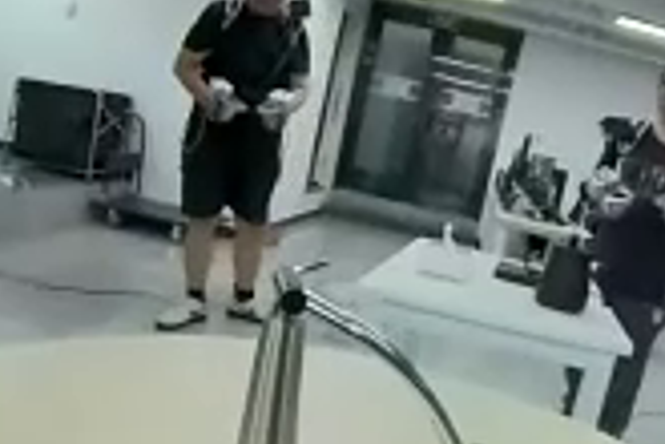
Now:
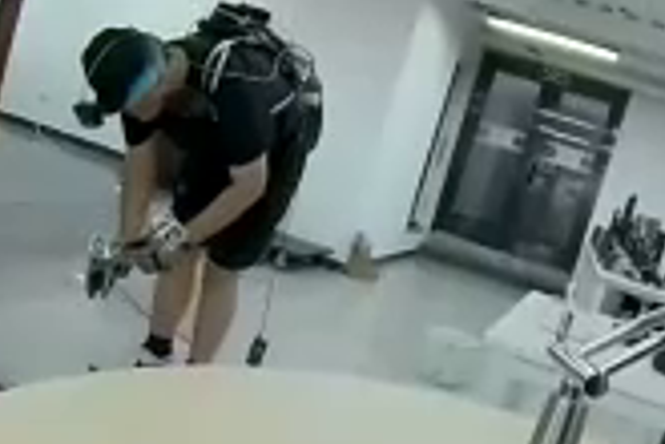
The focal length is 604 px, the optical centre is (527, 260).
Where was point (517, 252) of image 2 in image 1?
[424, 203]
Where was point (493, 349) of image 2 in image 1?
[367, 297]
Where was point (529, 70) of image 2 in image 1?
[419, 17]
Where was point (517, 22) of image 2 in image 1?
out of view
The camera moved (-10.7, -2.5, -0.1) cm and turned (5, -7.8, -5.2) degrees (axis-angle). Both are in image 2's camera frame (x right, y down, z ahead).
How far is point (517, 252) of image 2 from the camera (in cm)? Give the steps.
Same point in image 1: (424, 203)
Lens distortion: small
Without the rotation = (424, 203) rotated by (-5, 7.8, 5.2) degrees = (511, 251)
Disparity in x = 511 - 517 = -6 px, too small to triangulate
Estimated depth ≈ 516.4 cm
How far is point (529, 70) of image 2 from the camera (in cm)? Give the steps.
Same point in image 1: (419, 17)
Lens distortion: too large to triangulate
Estimated depth ≈ 501.4 cm
